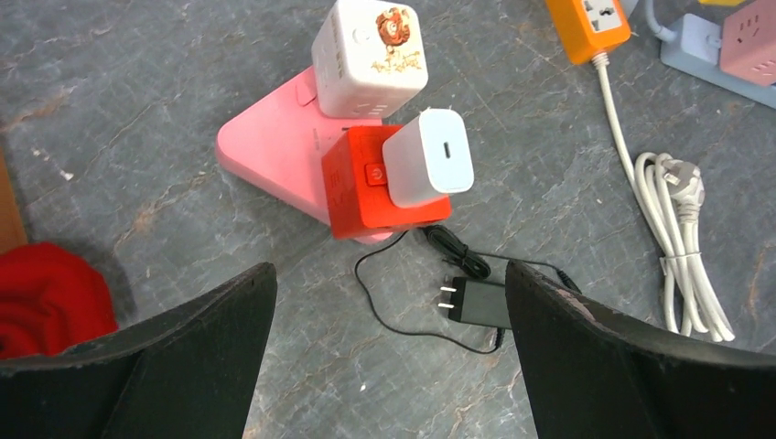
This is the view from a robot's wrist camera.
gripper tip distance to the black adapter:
171 mm
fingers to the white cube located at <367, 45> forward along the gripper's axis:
147 mm
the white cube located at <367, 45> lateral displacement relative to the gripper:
Left 13 mm
